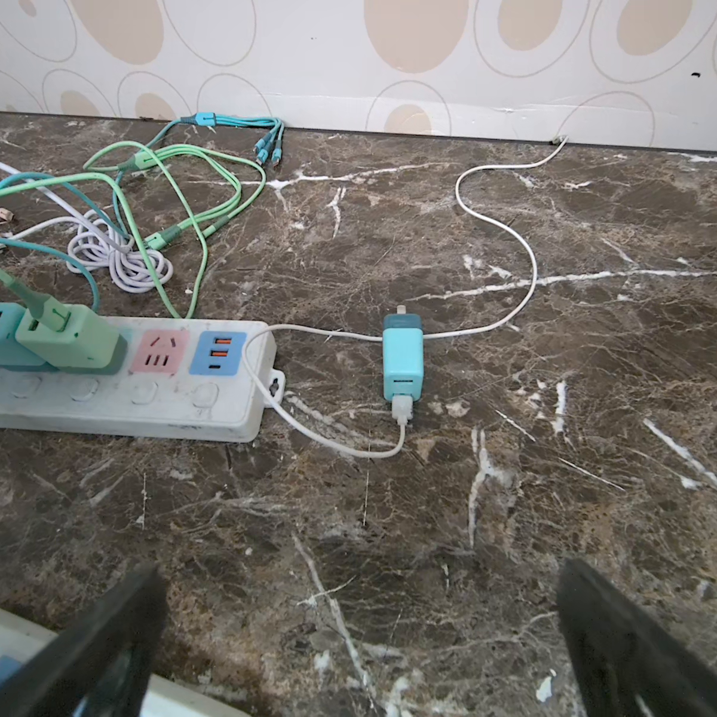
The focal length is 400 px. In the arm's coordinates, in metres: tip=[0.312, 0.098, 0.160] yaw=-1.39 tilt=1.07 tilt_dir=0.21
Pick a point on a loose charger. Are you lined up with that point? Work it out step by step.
Loose charger: at (403, 363)
Going straight down, the gripper lands at: (374, 621)
Gap right in the image ≈ 0.023 m
Gap up in the image ≈ 0.130 m
Image right, in the arm's axes = (cos(yaw), sin(yaw)) = (cos(-1.39), sin(-1.39)) = (0.180, -0.984)
Image up, in the arm's axes = (-sin(yaw), cos(yaw)) = (0.984, 0.180)
Move = gap right × image right + gap up × image up = 0.023 × (0.180, -0.984) + 0.130 × (0.984, 0.180) = (0.132, 0.001) m
Goal = tip + move = (0.312, 0.098) + (0.132, 0.001) = (0.444, 0.099) m
Length of the move = √(0.132² + 0.001²) = 0.132 m
Lined up (within 0.02 m)? 0.132 ≥ 0.02, so no
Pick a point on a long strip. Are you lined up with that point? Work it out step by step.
Long strip: at (49, 384)
Going straight down, the gripper lands at: (374, 621)
Gap right in the image ≈ -0.216 m
Gap up in the image ≈ 0.129 m
Image right, in the arm's axes = (cos(yaw), sin(yaw)) = (cos(-1.39), sin(-1.39)) = (0.180, -0.984)
Image up, in the arm's axes = (-sin(yaw), cos(yaw)) = (0.984, 0.180)
Move = gap right × image right + gap up × image up = -0.216 × (0.180, -0.984) + 0.129 × (0.984, 0.180) = (0.088, 0.236) m
Goal = tip + move = (0.312, 0.098) + (0.088, 0.236) = (0.400, 0.334) m
Length of the move = √(0.088² + 0.236²) = 0.252 m
Lined up (within 0.02 m)? 0.252 ≥ 0.02, so no
